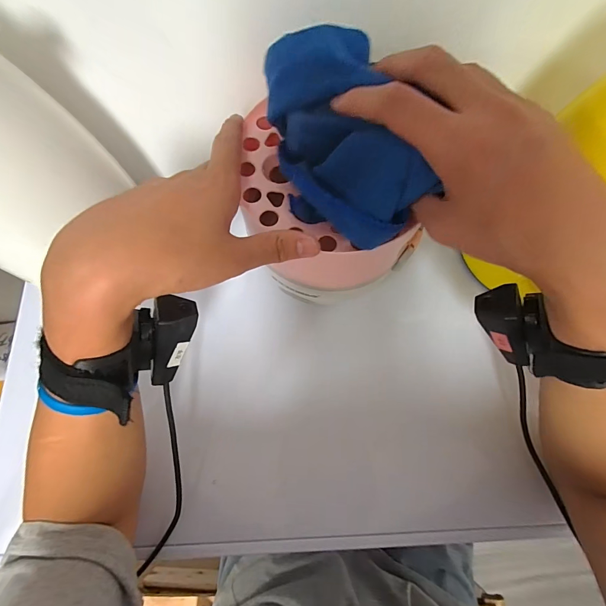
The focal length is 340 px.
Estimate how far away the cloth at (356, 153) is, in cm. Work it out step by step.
Edges: (285, 34), (388, 242)
Real span: about 15.6 cm
Span in pixels = sqrt((388 - 285)^2 + (242 - 34)^2) = 232 px
Distance = focal length * real span / span in pixels = 340 * 15.6 / 232 = 22.9 cm
